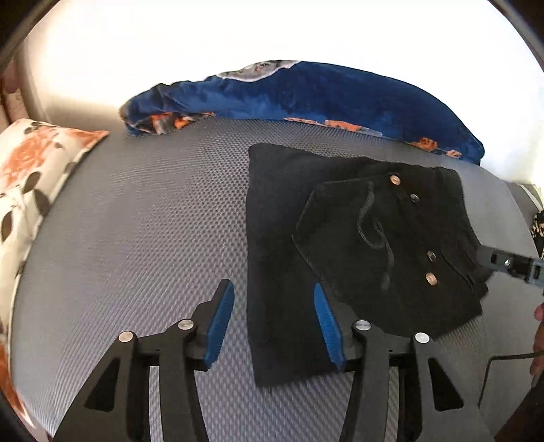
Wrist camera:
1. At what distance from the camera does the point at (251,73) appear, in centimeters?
It's roughly 26.2 cm from the lens.
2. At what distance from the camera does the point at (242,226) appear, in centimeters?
It's roughly 21.4 cm from the lens.
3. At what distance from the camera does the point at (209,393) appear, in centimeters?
It's roughly 12.5 cm from the lens.
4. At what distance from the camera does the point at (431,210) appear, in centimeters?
It's roughly 17.6 cm from the lens.
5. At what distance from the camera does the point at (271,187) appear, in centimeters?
It's roughly 18.7 cm from the lens.
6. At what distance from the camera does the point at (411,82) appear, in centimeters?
It's roughly 27.0 cm from the lens.
